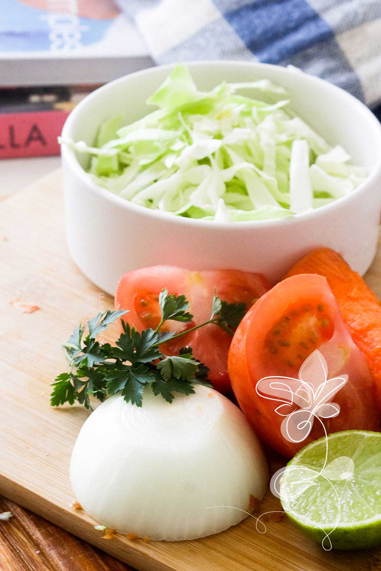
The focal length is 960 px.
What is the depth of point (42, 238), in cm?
50.0
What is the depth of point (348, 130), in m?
0.492
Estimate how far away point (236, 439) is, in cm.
36.3
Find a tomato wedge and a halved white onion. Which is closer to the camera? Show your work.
Tomato wedge: at (200, 302), depth ≈ 40.4 cm
Halved white onion: at (168, 465), depth ≈ 34.8 cm
Comparison: 34.8 < 40.4
Closer to the camera: halved white onion
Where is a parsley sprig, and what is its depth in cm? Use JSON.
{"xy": [137, 356], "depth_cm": 37.1}
